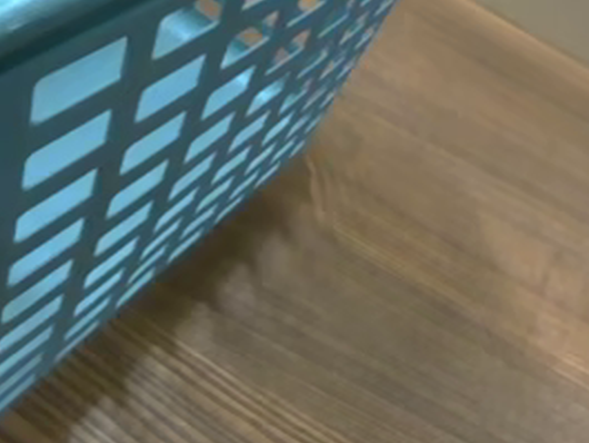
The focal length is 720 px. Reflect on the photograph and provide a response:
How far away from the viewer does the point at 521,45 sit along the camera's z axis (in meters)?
0.688

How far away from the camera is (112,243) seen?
0.823 ft

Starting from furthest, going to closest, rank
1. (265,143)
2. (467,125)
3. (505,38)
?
(505,38) > (467,125) > (265,143)

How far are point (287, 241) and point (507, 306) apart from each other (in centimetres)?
15.3

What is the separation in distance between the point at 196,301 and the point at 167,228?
4.60 inches

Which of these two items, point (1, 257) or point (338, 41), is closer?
point (1, 257)

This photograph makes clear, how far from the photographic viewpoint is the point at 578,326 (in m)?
0.480

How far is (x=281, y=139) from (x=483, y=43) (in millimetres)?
386

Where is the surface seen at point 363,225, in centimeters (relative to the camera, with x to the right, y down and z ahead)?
(4.7, 0.3, 47.9)

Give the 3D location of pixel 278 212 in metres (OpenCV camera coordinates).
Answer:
(-0.009, -0.006, 0.464)

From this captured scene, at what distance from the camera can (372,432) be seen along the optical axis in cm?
38.8

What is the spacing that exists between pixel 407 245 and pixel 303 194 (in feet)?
0.254

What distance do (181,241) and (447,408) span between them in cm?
18.4

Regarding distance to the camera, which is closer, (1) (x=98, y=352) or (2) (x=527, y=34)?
(1) (x=98, y=352)

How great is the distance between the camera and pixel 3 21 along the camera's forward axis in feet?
0.306

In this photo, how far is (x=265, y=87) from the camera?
25.9cm

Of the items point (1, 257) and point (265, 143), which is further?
point (265, 143)

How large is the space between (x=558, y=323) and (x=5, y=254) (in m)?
0.391

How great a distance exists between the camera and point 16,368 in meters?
0.267

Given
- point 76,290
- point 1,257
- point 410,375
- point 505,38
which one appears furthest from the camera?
point 505,38

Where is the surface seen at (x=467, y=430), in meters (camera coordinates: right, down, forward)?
(0.098, 0.117, 0.406)

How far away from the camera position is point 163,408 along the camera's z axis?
0.363 metres

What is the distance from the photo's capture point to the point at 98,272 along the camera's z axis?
0.266 meters
